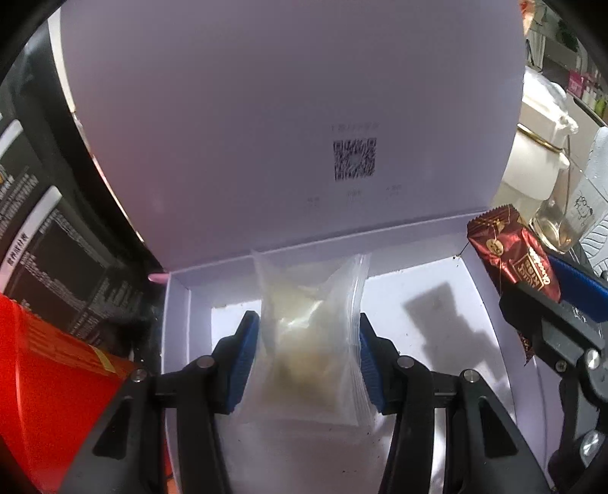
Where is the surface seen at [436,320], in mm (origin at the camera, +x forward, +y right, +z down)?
(145, 96, 46)

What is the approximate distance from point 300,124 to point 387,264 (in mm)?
114

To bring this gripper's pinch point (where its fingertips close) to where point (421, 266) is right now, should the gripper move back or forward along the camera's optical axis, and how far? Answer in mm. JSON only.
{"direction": "forward", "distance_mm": 37}

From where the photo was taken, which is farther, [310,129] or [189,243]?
[189,243]

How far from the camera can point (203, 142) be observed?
0.247 feet

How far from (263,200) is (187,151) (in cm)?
4.0

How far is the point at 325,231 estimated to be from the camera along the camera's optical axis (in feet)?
0.394

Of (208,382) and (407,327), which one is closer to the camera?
(208,382)

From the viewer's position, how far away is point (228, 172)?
8.7 cm

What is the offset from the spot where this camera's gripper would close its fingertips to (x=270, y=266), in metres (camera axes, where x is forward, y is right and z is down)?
(0.003, -0.019, -0.029)

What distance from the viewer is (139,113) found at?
0.059 meters

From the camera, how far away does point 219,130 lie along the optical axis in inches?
2.88

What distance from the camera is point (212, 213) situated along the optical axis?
10.0 centimetres

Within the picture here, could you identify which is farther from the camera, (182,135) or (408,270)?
(408,270)

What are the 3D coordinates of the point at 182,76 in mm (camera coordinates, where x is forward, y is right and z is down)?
(54, -41, -62)

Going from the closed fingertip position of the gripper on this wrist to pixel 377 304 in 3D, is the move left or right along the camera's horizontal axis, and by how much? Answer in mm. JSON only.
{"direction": "right", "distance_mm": 53}

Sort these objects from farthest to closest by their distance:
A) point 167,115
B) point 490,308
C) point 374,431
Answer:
point 490,308 → point 374,431 → point 167,115

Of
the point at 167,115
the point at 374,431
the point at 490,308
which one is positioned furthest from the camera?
the point at 490,308

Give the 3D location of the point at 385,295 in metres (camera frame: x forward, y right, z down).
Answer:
(0.159, 0.059, 0.028)

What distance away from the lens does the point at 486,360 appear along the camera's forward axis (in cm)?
12.1

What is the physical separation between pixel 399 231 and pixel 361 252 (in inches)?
1.06

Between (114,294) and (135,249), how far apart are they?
3.6cm

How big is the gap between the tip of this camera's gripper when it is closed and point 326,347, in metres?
0.028

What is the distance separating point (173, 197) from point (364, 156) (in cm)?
8.5

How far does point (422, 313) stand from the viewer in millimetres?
149

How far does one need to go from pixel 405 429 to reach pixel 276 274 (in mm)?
110

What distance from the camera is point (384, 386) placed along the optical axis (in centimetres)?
6.7
